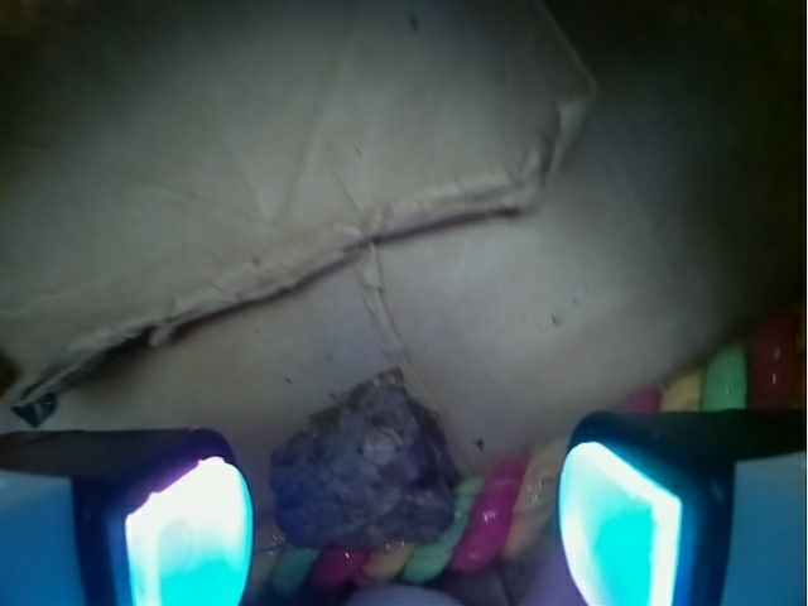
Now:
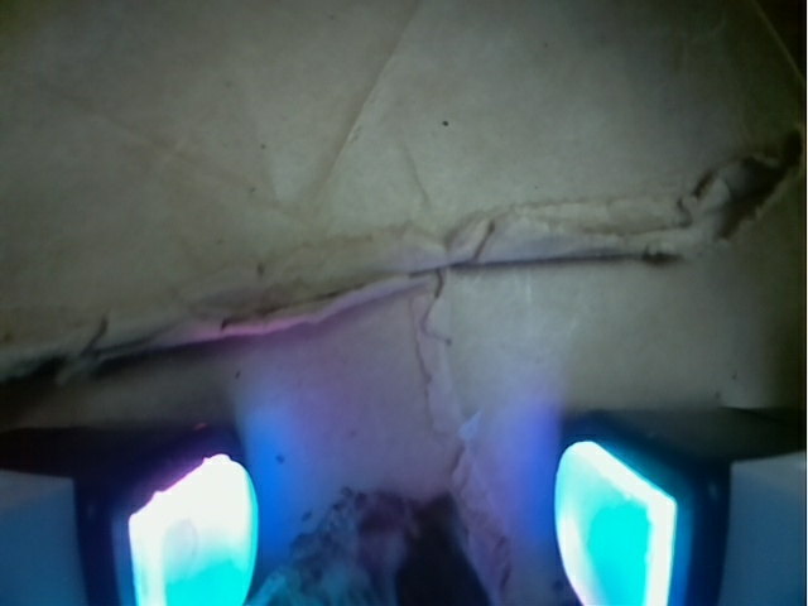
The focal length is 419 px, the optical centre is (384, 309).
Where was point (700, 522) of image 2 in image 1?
on the gripper
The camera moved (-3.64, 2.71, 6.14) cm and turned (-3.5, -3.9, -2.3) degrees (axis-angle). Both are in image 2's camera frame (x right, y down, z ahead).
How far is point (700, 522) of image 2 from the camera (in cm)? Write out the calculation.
Match in image 1: it moves with the camera, so can't triangulate
Depth ≈ 4.5 cm
